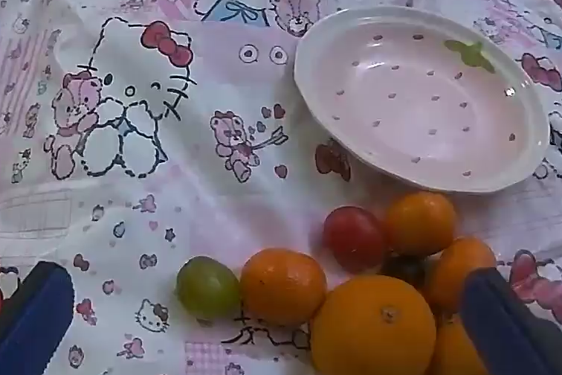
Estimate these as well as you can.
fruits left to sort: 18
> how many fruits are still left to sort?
there are 18 fruits left to sort.
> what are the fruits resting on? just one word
cloth
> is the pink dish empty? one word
yes
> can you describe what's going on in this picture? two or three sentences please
a pink dish with a strawberry-like pattern sits empty on a cloth printed with cartoon characters. near it is a cluster of round orange fruits along with a small red one, a green one and a dark one. the dark blue tips of a gripper poke in at the lower left and right.
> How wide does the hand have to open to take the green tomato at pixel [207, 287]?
3.5cm
